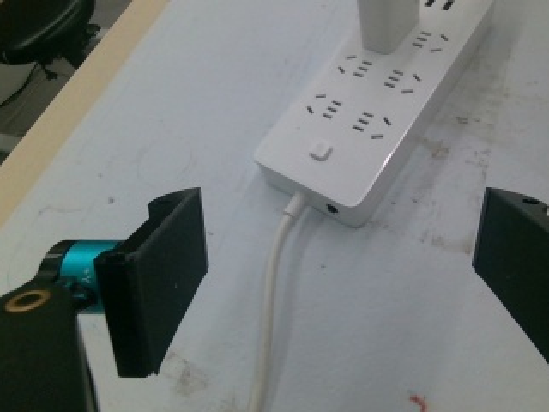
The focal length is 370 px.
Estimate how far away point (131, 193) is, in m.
0.303
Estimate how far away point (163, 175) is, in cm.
30.4
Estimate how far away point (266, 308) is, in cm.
23.1
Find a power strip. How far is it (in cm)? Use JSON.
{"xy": [335, 148], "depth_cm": 24.3}
